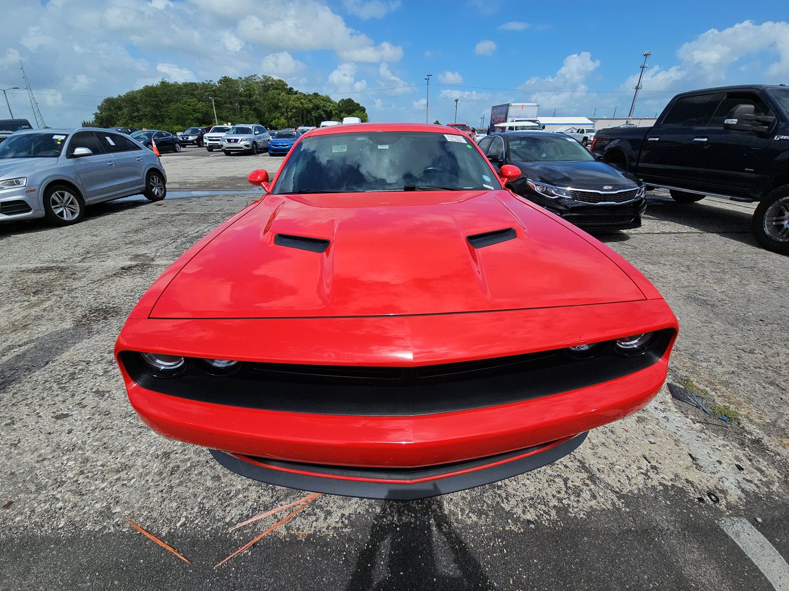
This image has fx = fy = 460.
> If you measured the longest edge of the lower front spoiler near (397, 478) and of the front bumper near (392, 429), which would be greater?
1) the front bumper
2) the lower front spoiler
1
> Need the red car hood near (390, 262)'s length.
1) 1.66 meters
2) 3.21 meters
1
> Guess how far the black front grille near (396, 384) is from the lens.
1) 7.02 meters
2) 3.27 meters
3) 0.71 meters
4) 1.52 meters
4
> The black front grille near (396, 384): how long?
1) 1.76 meters
2) 2.84 meters
1
> How far off is the lower front spoiler near (397, 478) from the front bumper near (392, 429)?
1) 0.26 meters
2) 0.12 meters
3) 0.57 meters
1
> Would you say the hood scoop near (302, 243) or the front bumper near (392, 429) is farther from the camera?
1) the hood scoop
2) the front bumper
1
